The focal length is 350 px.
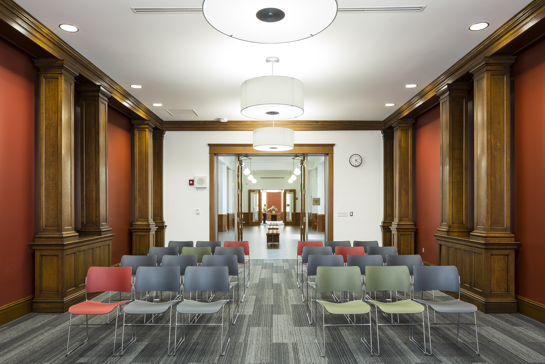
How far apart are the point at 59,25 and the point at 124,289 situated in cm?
327

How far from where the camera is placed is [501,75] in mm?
4750

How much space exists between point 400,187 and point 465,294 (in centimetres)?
347

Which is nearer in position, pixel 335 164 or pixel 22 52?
pixel 22 52

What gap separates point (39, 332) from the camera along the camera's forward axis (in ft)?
12.9

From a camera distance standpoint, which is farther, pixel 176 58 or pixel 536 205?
pixel 176 58

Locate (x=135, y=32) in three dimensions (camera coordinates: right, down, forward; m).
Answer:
(-1.73, -1.89, 4.40)

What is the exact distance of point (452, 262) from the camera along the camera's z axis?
548 centimetres

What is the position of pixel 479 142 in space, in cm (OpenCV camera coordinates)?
(292, -55, 489)

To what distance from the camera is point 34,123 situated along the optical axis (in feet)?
15.6

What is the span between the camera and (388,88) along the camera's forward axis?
661 centimetres

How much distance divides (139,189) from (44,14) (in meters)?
4.67

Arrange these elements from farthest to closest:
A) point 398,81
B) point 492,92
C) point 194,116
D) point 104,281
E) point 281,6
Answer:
point 194,116 → point 398,81 → point 492,92 → point 104,281 → point 281,6

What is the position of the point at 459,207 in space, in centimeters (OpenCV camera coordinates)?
(307, 42, 571)

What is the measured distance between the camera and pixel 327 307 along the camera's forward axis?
3584mm

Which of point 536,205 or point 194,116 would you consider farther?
point 194,116

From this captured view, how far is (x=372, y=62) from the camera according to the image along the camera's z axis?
537 cm

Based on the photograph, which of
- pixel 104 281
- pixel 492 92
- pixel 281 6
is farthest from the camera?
pixel 492 92

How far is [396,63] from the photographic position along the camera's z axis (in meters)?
5.42

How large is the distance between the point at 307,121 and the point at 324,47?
443cm

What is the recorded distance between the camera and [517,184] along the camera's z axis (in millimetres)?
4656

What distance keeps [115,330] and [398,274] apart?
10.6 ft

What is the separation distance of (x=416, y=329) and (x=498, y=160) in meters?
2.54
